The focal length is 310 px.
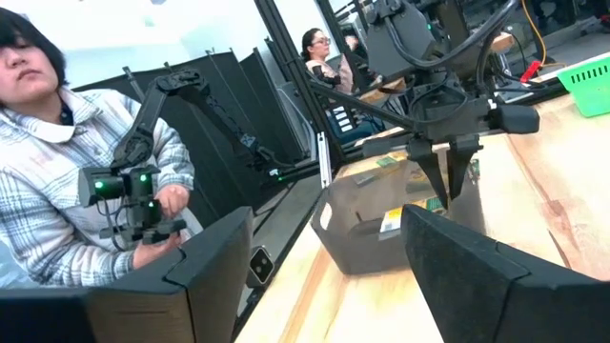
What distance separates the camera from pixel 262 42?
3747 mm

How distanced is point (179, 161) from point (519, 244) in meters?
0.843

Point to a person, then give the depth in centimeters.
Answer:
(57,151), 72.5 centimeters

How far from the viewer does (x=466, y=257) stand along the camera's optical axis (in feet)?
0.249

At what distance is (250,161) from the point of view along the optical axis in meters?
0.871

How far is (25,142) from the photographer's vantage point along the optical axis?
2.287ft

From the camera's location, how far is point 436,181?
355mm

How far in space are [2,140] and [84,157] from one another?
15.2cm

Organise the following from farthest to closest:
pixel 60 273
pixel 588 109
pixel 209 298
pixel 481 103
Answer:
pixel 60 273
pixel 588 109
pixel 481 103
pixel 209 298

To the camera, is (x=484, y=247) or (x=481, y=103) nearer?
(x=484, y=247)

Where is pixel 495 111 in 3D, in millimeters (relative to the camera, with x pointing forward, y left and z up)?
(322, -199, 64)

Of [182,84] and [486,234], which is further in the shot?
[182,84]

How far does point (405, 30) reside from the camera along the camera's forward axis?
28.7cm

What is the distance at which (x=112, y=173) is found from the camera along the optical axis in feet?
1.839

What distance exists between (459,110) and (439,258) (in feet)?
0.882

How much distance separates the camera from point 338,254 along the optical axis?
0.392m

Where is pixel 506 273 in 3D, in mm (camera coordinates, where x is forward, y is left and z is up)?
(64, -42, -21)
